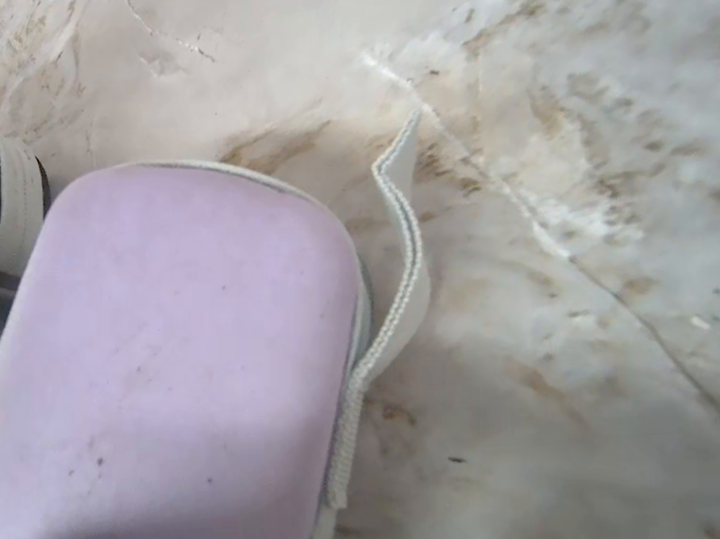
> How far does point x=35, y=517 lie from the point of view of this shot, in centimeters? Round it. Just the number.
9
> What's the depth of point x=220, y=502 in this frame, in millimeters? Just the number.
93
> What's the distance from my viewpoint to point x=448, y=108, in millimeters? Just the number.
166
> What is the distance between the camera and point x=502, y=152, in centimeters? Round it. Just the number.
16
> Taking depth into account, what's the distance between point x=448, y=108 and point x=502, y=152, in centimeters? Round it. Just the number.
2
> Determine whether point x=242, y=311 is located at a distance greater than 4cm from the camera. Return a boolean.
true
